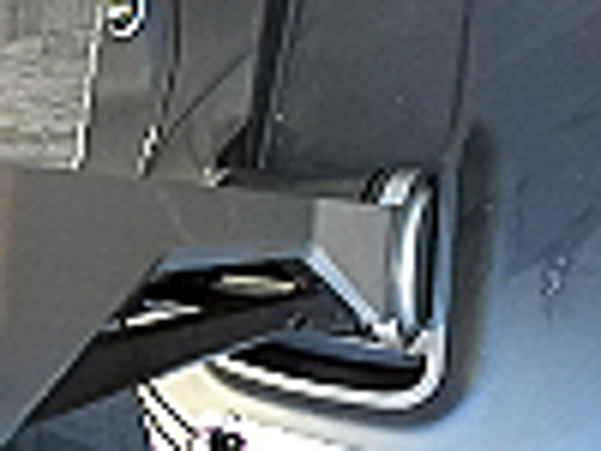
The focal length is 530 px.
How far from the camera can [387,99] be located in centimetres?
50.5

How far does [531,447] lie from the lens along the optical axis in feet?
1.26

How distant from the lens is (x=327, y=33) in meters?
0.55

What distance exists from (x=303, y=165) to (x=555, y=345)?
0.884ft

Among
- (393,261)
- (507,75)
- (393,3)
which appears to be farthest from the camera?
(393,3)

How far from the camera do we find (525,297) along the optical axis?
39.9cm

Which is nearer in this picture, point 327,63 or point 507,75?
point 507,75

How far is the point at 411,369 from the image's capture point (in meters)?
0.42

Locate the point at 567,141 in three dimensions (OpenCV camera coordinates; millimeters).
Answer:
(195, -61, 401)

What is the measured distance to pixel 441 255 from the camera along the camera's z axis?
0.39 m

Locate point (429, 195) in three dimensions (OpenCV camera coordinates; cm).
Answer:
(8.9, -2.1, 37.3)

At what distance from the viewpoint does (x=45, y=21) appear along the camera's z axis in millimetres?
1028

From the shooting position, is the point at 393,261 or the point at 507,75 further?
the point at 507,75

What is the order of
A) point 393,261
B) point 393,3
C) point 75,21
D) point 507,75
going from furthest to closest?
point 75,21 > point 393,3 > point 507,75 > point 393,261

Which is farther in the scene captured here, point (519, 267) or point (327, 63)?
point (327, 63)

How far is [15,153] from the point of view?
1.08 metres

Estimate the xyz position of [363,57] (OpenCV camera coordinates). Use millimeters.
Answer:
(61, -164, 525)

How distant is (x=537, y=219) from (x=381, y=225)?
142 millimetres

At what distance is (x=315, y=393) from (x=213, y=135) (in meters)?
0.28

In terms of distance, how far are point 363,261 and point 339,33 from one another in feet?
1.02

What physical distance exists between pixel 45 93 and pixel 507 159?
3.068 ft

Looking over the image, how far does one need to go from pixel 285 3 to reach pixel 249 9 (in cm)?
4.0

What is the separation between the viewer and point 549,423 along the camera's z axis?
1.255 ft
